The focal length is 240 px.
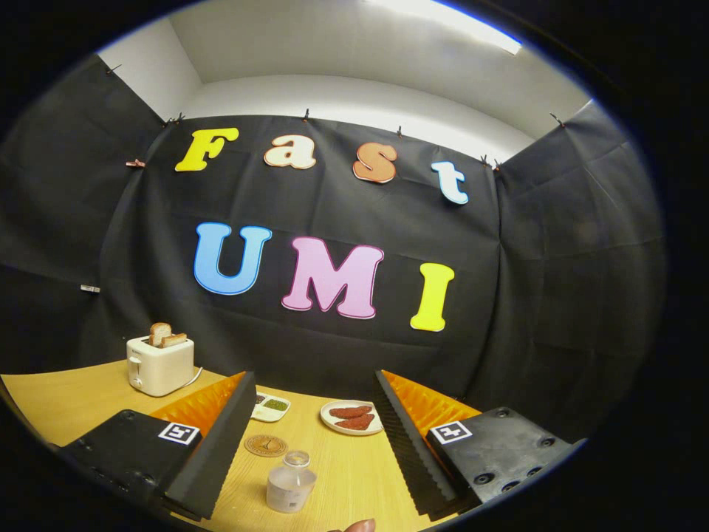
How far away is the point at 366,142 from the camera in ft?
3.258

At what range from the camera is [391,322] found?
33.16 inches

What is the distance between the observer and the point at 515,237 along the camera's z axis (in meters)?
0.904

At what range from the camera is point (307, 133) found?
961mm

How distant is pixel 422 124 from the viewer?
1.125m

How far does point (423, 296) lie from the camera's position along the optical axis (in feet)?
2.879

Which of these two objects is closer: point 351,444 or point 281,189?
point 351,444

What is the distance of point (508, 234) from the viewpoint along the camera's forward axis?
94.5cm

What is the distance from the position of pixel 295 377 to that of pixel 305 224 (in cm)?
63.8

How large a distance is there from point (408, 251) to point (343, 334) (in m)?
0.420

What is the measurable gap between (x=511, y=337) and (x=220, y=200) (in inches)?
52.22

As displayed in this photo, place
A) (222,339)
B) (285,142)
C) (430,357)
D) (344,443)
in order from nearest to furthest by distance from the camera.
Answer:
(344,443) → (222,339) → (430,357) → (285,142)

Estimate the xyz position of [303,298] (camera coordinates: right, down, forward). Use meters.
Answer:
(-0.173, 0.127, 0.814)

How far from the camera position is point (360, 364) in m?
0.798

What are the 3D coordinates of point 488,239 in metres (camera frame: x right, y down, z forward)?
(0.613, -0.143, 0.975)

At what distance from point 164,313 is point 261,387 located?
1.682ft

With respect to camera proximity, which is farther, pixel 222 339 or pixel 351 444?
pixel 222 339

